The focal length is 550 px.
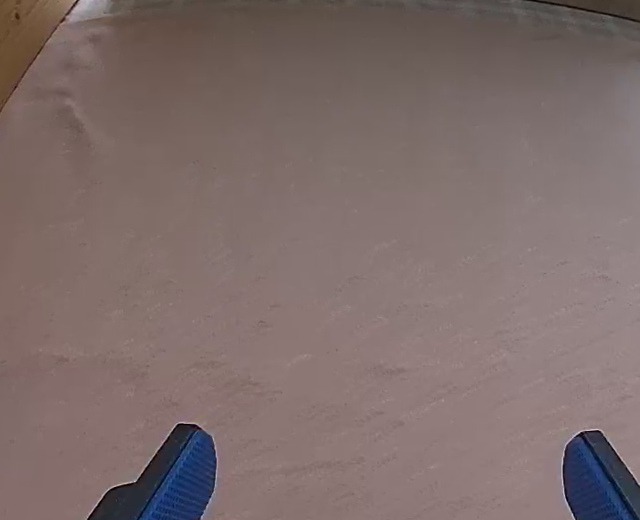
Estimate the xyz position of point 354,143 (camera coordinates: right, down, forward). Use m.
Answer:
(0.019, -0.067, 0.313)

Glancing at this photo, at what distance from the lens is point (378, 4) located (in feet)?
1.35

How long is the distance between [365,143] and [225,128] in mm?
85

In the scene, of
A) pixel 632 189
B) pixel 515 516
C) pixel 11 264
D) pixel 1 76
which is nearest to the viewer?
pixel 515 516

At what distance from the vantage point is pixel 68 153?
0.31m

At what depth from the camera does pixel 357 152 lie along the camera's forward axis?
30.8 cm

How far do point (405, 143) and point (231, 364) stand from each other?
16.4 cm

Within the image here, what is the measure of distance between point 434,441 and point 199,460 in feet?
0.44

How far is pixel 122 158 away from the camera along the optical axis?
307mm

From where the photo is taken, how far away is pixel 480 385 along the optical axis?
22.7cm

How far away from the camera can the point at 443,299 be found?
0.830 feet

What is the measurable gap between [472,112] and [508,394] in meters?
0.19

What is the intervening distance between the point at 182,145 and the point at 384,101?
12.7cm

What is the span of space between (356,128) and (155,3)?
23.9cm

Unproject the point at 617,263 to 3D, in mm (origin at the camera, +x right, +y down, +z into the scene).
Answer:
(159, 1, 265)

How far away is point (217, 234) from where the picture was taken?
0.27 m

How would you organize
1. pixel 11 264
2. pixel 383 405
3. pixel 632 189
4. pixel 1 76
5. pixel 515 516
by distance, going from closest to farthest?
pixel 515 516 → pixel 383 405 → pixel 11 264 → pixel 632 189 → pixel 1 76

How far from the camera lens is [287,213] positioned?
282 millimetres

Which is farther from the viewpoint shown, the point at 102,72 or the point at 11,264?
the point at 102,72

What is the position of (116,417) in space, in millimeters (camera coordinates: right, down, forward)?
(-90, 66, 220)

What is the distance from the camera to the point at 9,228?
10.95 inches

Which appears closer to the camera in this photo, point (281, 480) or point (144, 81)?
point (281, 480)

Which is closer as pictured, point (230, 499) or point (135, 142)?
point (230, 499)
